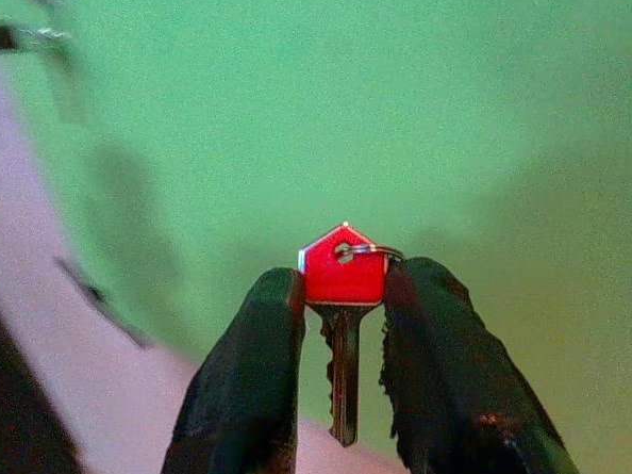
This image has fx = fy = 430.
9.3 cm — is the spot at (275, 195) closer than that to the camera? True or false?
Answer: false
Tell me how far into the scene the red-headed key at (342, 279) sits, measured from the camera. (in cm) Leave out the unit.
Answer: 10.5
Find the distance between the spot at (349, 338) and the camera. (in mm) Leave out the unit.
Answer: 109
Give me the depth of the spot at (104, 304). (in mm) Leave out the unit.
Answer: 382
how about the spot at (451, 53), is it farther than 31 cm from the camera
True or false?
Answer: false
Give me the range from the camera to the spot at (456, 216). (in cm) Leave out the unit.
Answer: 15.6
